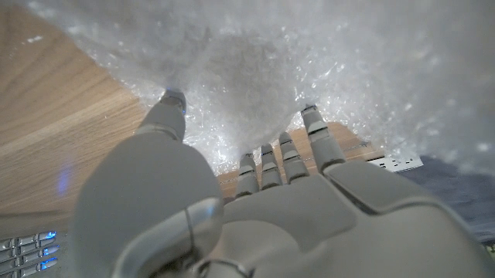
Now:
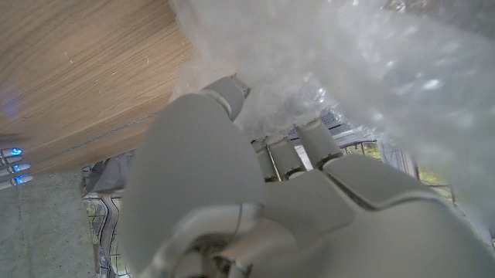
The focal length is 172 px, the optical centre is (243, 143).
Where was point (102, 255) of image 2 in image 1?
out of view
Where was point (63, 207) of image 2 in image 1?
out of view
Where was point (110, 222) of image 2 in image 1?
out of view
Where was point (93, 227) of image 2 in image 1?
out of view
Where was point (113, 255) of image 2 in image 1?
out of view
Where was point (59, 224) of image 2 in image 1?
out of view
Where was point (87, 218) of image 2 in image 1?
out of view
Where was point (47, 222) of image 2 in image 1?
out of view
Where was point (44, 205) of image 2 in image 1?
out of view
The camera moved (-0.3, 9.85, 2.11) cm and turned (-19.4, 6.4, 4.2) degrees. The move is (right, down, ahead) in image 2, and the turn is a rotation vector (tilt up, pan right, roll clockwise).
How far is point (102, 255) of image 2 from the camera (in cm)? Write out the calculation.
Same point in image 1: out of view, so can't triangulate
Depth by eye ≈ 79.8 cm
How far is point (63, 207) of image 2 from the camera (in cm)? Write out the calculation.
Same point in image 1: out of view, so can't triangulate
Depth by eye ≈ 80.8 cm
